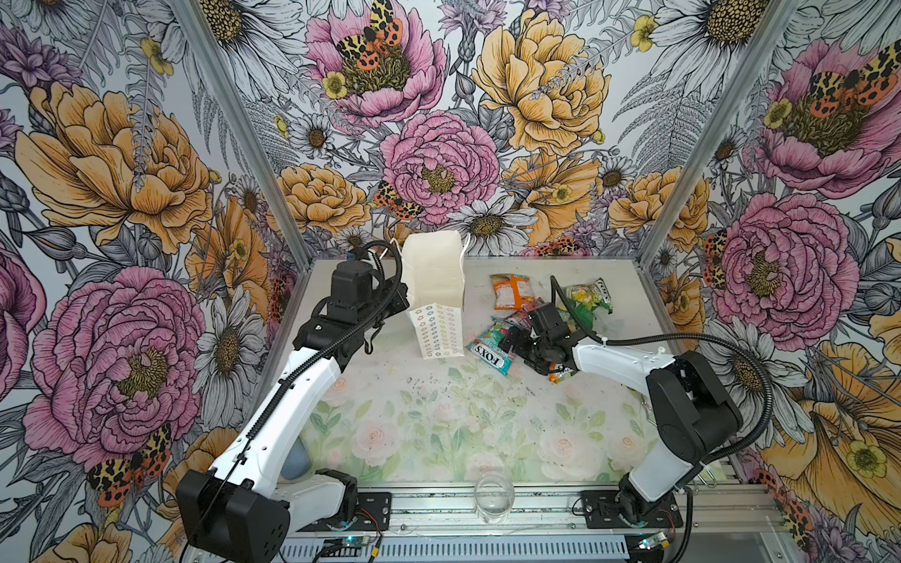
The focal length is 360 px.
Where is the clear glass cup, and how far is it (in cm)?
(494, 490), 78.6 cm
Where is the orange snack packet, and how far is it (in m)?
(511, 291), 1.111 m
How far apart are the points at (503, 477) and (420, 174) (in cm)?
81.6
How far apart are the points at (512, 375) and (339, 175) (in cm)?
74.7
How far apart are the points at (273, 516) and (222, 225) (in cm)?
69.6
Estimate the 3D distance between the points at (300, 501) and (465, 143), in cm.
86.9
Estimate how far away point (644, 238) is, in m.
1.219
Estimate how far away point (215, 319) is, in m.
0.820
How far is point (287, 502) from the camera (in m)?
0.487
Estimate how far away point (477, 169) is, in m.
1.018
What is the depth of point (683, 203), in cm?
106.2
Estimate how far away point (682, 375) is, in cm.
52.7
